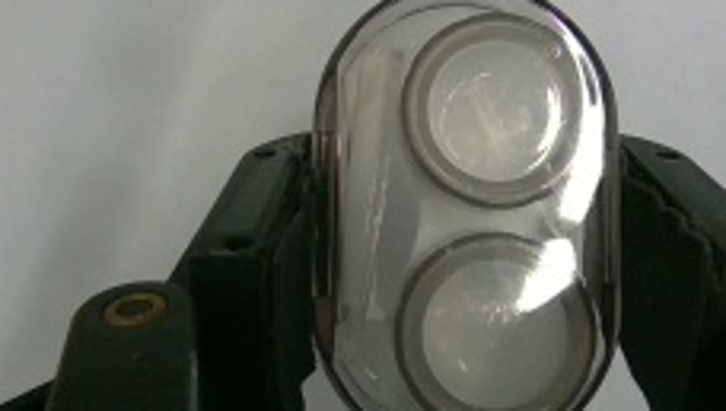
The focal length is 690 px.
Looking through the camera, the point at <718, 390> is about 0.072 m away.
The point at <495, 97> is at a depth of 0.081 m.
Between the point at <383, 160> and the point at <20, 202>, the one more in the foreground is the point at <383, 160>.
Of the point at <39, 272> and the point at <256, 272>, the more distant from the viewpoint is the point at <39, 272>.
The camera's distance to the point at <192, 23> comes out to 0.167 m.
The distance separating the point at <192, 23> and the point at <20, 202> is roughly 0.058 m.
